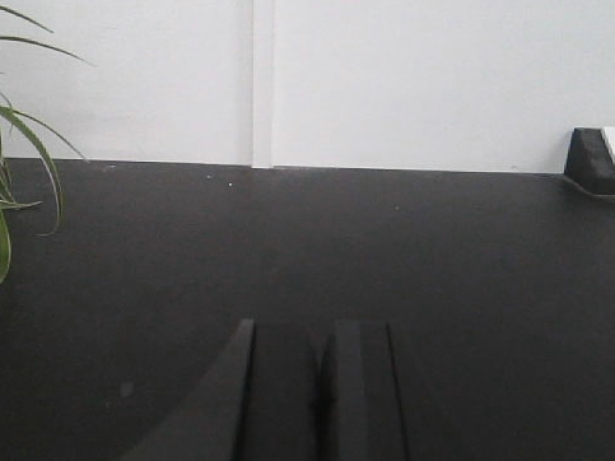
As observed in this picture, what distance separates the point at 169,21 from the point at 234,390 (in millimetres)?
762

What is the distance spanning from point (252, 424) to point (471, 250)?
0.562 metres

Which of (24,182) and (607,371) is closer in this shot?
(607,371)

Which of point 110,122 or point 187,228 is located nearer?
point 187,228

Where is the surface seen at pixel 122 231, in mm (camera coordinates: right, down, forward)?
(-184, 0, 636)

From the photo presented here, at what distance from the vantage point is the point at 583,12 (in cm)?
80.3

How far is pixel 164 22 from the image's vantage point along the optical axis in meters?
0.784

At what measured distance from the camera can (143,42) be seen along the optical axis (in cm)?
79.2

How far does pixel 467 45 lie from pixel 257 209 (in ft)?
1.183

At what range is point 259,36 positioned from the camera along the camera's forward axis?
0.793 meters

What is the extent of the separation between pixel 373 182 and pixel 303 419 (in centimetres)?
73.3

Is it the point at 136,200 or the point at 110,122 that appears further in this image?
the point at 110,122

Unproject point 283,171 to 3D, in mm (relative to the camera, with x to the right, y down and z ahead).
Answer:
(-32, -79, 840)

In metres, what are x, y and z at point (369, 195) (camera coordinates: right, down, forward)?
(0.076, -0.043, 0.764)

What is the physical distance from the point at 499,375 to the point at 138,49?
598 millimetres

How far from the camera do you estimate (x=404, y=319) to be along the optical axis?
0.495 metres

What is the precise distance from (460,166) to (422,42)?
0.182 metres

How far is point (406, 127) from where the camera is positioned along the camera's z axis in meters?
0.854

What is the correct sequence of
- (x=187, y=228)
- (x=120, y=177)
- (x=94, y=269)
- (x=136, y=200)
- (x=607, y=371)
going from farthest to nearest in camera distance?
(x=120, y=177) → (x=136, y=200) → (x=187, y=228) → (x=94, y=269) → (x=607, y=371)

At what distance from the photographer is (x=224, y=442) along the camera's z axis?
83 millimetres

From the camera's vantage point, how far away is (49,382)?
405 millimetres

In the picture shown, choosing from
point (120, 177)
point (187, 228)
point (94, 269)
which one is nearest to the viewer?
point (94, 269)

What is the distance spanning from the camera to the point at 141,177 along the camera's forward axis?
2.600 feet
